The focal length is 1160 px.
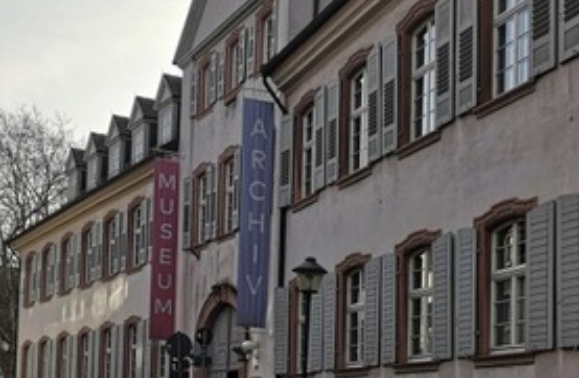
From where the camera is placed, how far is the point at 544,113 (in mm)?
14413

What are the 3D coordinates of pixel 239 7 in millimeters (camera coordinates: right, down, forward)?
(-1196, -4429, 29190)

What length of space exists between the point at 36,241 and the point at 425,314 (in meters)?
34.8

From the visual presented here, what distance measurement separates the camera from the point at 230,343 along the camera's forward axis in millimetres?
28100

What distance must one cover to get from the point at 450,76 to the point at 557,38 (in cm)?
315

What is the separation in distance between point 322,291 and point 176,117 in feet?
52.2

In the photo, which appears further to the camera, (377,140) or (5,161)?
(5,161)

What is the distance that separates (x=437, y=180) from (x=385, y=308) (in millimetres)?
2563

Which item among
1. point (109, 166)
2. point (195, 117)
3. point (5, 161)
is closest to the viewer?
point (195, 117)

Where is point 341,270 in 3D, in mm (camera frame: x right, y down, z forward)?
(947, 1479, 21149)

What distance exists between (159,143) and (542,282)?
26.2 meters

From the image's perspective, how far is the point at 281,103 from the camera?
1000 inches

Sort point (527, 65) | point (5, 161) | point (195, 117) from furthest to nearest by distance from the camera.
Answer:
point (5, 161), point (195, 117), point (527, 65)

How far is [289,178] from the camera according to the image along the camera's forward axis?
80.7 ft

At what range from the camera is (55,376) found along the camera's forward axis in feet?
148

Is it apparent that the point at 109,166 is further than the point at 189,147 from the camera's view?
Yes

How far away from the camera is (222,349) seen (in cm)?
2921

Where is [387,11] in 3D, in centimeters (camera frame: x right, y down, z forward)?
(169, -304, 2016)

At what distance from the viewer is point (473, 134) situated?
1646 centimetres

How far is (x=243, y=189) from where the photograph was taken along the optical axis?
83.9 ft

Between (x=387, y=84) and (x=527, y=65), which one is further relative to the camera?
(x=387, y=84)

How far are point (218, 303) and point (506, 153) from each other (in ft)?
49.2

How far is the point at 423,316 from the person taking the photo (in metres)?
17.9
